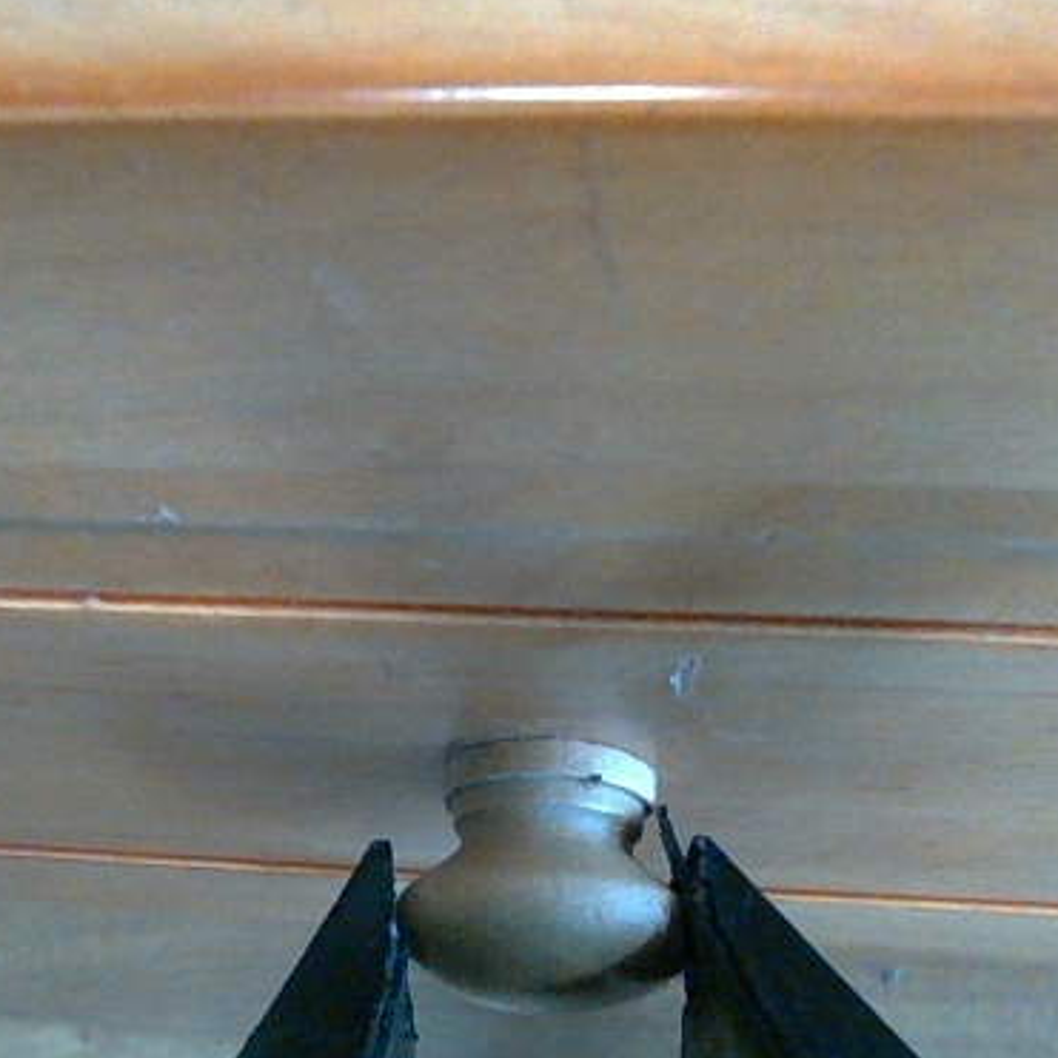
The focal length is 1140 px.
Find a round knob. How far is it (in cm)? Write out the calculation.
Position in the image: (543, 916)
Opposite edges: (538, 740), (538, 1008)
Span in the image = 1008 - 740 = 268 px
Actual span ≈ 2.1 cm
Depth = focal length × actual span / span in the image = 1140 × 2.1 / 268 = 8.9 cm
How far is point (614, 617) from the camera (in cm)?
7.4
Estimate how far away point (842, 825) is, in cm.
10.6
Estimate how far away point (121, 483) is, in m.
0.064
